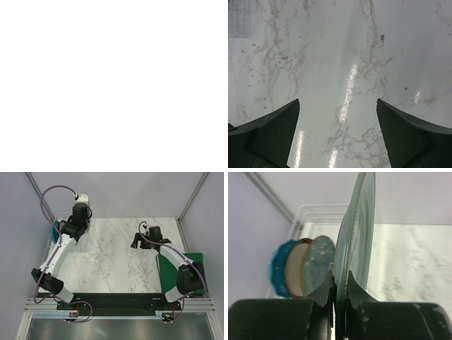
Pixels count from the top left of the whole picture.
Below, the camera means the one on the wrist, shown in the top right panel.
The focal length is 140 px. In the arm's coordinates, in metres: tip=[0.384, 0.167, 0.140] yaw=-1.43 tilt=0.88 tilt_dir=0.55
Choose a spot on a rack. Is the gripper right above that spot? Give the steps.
Rack: at (240, 17)
Going straight down, the gripper lands at: (366, 90)
Gap right in the image ≈ -0.382 m
Gap up in the image ≈ 0.200 m
Image right, in the arm's axes = (cos(yaw), sin(yaw)) = (cos(-1.43), sin(-1.43)) = (0.140, -0.990)
Image up, in the arm's axes = (-sin(yaw), cos(yaw)) = (0.990, 0.140)
Move = gap right * image right + gap up * image up = -0.382 * (0.140, -0.990) + 0.200 * (0.990, 0.140) = (0.145, 0.406) m
Goal = tip + move = (0.384, 0.167) + (0.145, 0.406) = (0.529, 0.573) m
Distance to move = sqrt(0.145^2 + 0.406^2) = 0.431 m
Lined up (within 0.02 m)? 0.431 >= 0.02, so no
